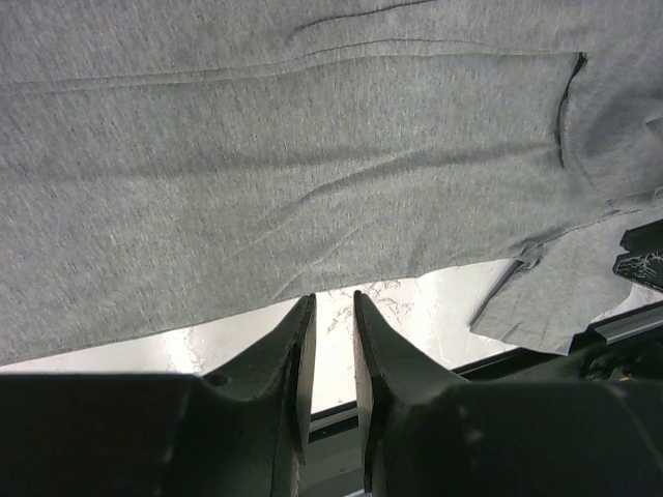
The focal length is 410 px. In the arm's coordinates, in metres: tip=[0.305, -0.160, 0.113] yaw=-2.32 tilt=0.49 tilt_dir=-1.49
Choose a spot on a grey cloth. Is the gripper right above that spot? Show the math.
Grey cloth: pixel (212, 159)
Going straight down, the gripper lands at: (273, 197)
Gap right in the image ≈ -0.030 m
Gap up in the image ≈ 0.027 m
Image right, in the arm's axes = (cos(yaw), sin(yaw)) = (cos(-2.32), sin(-2.32)) = (-0.681, -0.732)
Image up, in the arm's axes = (-sin(yaw), cos(yaw)) = (0.732, -0.681)
Move = gap right * image right + gap up * image up = -0.030 * (-0.681, -0.732) + 0.027 * (0.732, -0.681) = (0.040, 0.004) m
New position = tip + move = (0.305, -0.160) + (0.040, 0.004) = (0.345, -0.156) m
Length of the move = sqrt(0.040^2 + 0.004^2) = 0.040 m
Lined up (within 0.02 m)? 0.040 >= 0.02, so no
